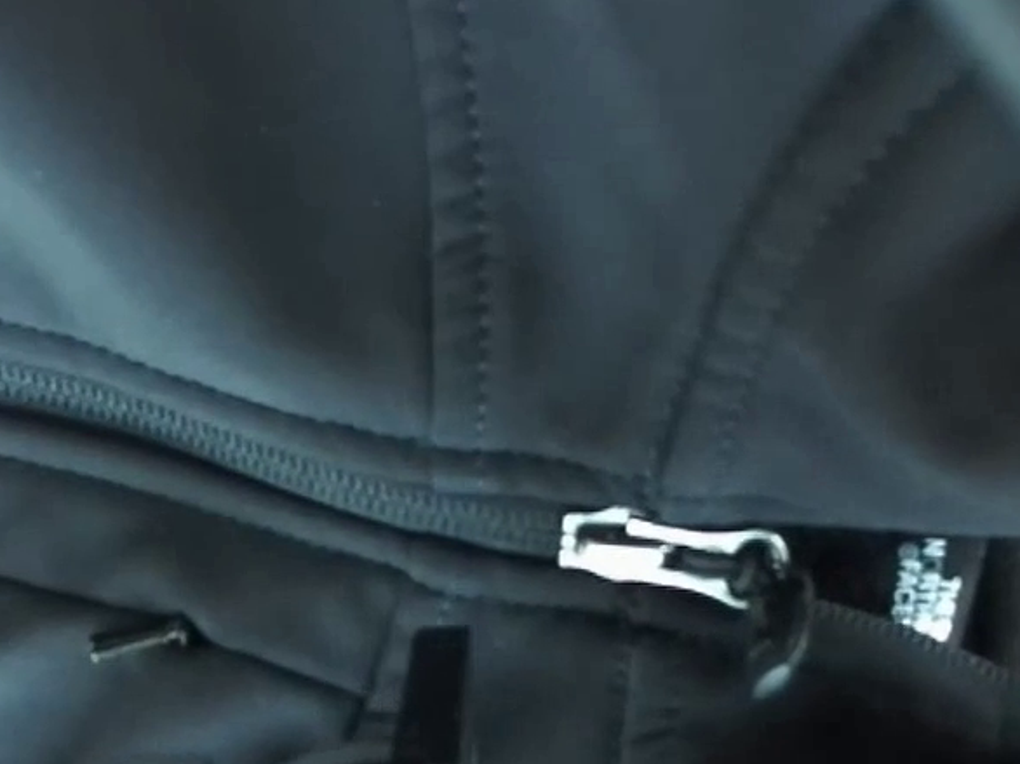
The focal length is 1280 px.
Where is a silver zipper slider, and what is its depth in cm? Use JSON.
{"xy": [723, 566], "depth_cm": 17.4}
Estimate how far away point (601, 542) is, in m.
0.17
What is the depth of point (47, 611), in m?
0.19
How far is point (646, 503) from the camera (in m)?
0.17
